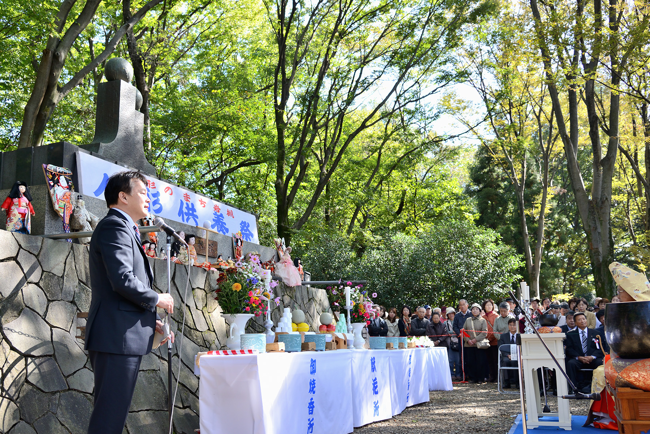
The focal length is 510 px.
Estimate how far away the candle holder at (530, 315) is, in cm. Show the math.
Edges: (528, 299), (531, 333)
Real size across the view ≈ 37.3 cm
Apparent size = √((531 - 528)² + (333 - 299)²) = 34 px
Distance = focal length × real size / apparent size = 510 × 37.3 / 34 = 559.5 cm
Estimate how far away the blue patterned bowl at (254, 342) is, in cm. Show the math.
Edges: (240, 343), (266, 343)
Real size across the view ≈ 21.1 cm
Apparent size = 266 - 240 = 26 px
Distance = focal length × real size / apparent size = 510 × 21.1 / 26 = 413.9 cm
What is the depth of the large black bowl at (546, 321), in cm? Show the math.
Edges: (538, 320), (558, 319)
Real size across the view ≈ 23.9 cm
Apparent size = √((558 - 538)² + (320 - 319)²) = 20 px
Distance = focal length × real size / apparent size = 510 × 23.9 / 20 = 609.5 cm
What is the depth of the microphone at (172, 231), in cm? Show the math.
Edges: (154, 219), (186, 243)
Real size across the view ≈ 24.8 cm
Apparent size = √((186 - 154)² + (243 - 219)²) = 40 px
Distance = focal length × real size / apparent size = 510 × 24.8 / 40 = 316.2 cm
